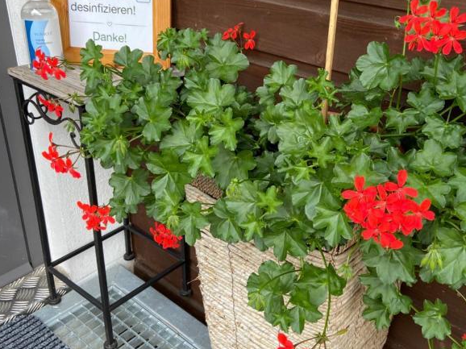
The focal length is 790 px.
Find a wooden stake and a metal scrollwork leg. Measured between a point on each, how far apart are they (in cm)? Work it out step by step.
Wooden stake: pixel (333, 24), depth ≈ 151.9 cm
Metal scrollwork leg: pixel (36, 187), depth ≈ 207.8 cm
Gap across the image ≈ 81.5 cm
Depth gap = 207.8 − 151.9 = 55.9 cm
Straight-line distance = √(gap across the image² + depth gap²) = √(81.5² + 55.9²) = 98.8 cm
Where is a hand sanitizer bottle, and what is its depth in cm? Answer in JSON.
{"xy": [41, 23], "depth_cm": 189.0}
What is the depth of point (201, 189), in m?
1.607
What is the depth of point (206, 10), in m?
1.872
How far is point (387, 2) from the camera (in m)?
1.568
